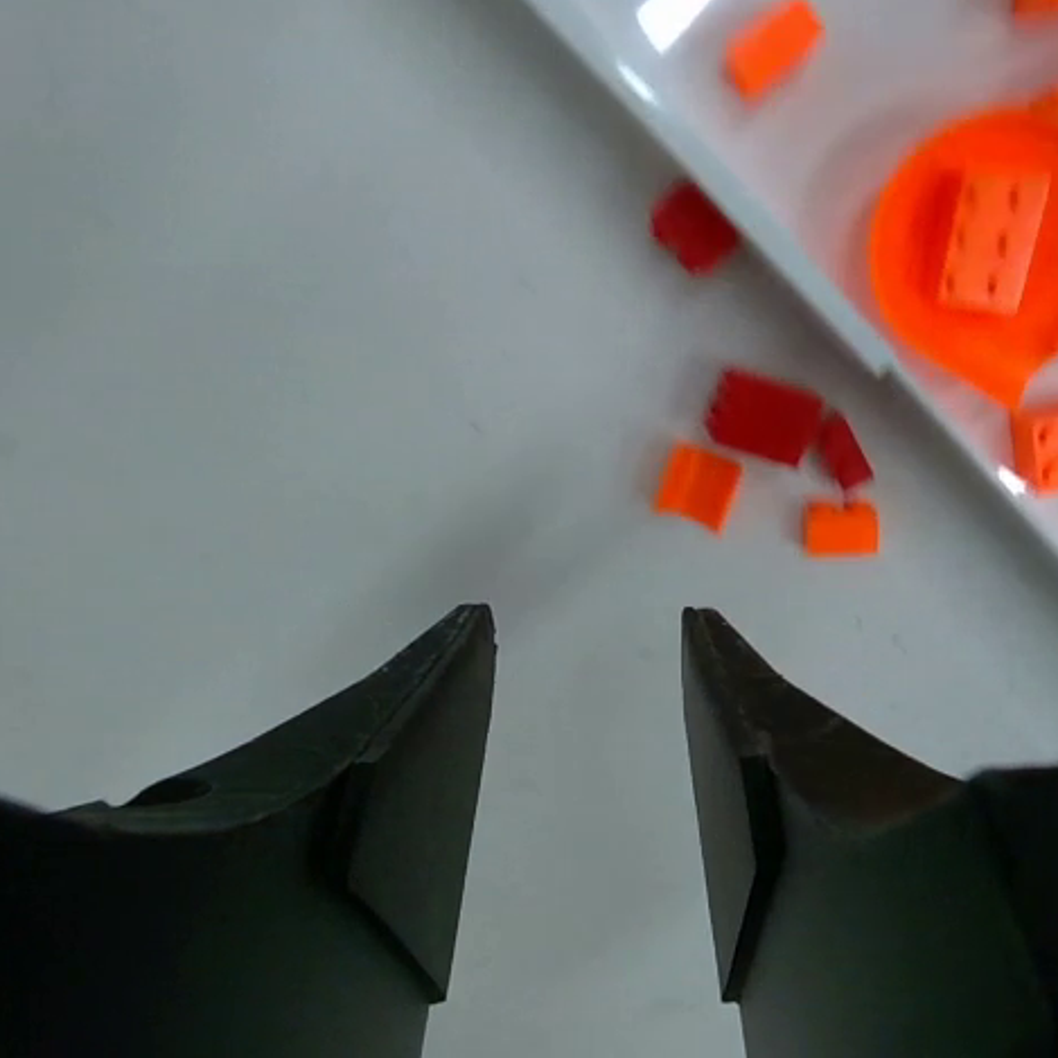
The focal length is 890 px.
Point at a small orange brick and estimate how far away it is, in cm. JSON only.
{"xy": [998, 210], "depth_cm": 16.1}
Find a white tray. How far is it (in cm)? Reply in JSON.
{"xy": [917, 53], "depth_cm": 17.1}
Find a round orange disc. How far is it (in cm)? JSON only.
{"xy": [986, 348], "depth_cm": 17.2}
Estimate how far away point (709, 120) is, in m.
0.178
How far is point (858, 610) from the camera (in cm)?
21.1
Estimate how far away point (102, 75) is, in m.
0.188
